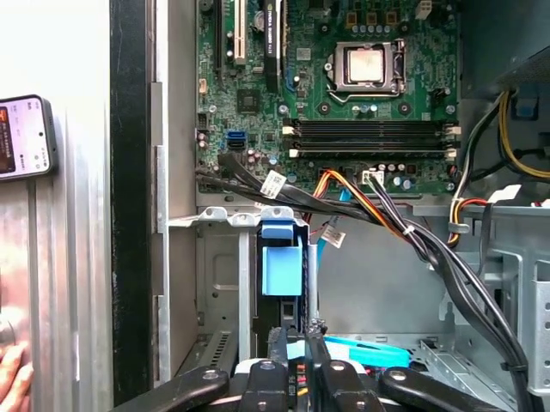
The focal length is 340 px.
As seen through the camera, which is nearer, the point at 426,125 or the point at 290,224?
the point at 290,224

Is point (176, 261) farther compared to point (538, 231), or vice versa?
point (176, 261)

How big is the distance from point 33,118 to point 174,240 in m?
0.20

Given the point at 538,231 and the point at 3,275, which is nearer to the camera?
the point at 538,231

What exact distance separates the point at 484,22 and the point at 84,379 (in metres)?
0.51

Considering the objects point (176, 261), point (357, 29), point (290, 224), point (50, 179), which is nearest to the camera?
point (290, 224)

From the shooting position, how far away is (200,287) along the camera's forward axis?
335 millimetres

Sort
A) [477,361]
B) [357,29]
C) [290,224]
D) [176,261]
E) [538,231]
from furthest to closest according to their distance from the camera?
[357,29], [477,361], [176,261], [538,231], [290,224]

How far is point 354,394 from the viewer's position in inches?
3.63

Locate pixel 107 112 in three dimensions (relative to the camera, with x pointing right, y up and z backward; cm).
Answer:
(-8.1, 4.8, -16.4)

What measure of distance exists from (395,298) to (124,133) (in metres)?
0.29

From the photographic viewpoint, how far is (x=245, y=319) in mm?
185

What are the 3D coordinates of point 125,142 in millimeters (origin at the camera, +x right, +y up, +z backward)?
(-72, 32, -164)

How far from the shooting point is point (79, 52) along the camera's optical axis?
337 mm

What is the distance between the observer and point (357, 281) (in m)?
0.34

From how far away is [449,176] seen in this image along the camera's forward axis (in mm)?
318

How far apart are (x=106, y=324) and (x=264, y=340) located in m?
0.23

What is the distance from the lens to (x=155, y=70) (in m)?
0.17

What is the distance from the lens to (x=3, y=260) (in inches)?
13.44

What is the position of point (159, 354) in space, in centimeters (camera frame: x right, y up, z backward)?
(-5.9, -7.4, -17.3)

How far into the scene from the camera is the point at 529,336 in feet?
0.59

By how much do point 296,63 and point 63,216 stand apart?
276 millimetres

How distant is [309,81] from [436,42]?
124 millimetres
